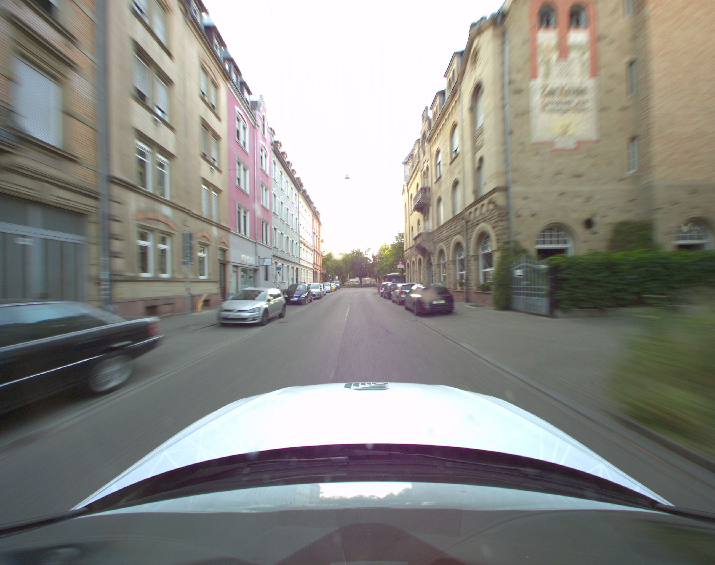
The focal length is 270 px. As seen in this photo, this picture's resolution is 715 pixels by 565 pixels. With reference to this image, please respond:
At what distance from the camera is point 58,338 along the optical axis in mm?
3309

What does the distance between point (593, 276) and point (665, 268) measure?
2450 mm

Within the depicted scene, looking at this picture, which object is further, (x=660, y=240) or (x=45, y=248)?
(x=660, y=240)

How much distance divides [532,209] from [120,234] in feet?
54.1

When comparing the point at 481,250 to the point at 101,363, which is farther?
the point at 481,250

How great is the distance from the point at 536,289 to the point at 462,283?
556cm

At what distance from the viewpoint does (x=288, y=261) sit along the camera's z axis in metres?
33.4

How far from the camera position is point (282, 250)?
3130 centimetres

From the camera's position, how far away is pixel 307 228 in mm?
47940

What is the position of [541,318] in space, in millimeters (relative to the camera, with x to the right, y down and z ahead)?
(6004, 1244, 8964)

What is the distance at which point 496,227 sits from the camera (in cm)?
1227

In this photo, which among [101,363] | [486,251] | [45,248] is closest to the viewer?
[101,363]

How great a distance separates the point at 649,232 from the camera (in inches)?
460

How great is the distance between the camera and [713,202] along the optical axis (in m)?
11.7

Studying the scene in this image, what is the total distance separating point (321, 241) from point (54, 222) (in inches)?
2297

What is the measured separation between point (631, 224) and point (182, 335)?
60.7 feet

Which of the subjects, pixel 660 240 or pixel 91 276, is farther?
pixel 660 240

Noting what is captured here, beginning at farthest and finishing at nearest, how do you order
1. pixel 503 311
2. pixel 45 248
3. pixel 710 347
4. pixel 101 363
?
pixel 503 311 > pixel 45 248 > pixel 101 363 > pixel 710 347

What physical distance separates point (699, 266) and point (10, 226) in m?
20.1

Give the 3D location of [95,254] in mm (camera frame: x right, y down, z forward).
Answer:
(-8672, -851, 8691)

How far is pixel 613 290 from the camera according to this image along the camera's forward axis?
8838 millimetres

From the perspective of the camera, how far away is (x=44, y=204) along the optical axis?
23.9ft

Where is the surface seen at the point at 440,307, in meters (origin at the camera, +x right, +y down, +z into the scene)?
(3.44, 1.16, 11.76)
